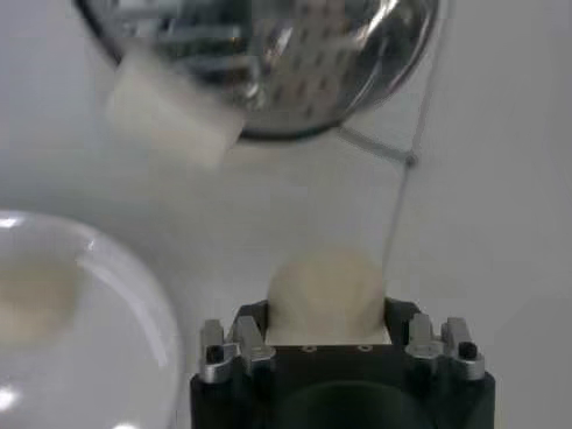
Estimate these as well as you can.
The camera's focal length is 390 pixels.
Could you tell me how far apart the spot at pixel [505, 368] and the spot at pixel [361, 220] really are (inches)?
14.5

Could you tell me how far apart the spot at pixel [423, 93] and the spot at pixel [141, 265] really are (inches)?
18.6

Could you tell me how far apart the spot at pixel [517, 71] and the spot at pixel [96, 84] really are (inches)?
26.3

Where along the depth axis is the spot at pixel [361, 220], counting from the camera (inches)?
21.1

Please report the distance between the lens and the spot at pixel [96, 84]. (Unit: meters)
0.425

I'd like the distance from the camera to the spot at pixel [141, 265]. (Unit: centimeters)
40.8

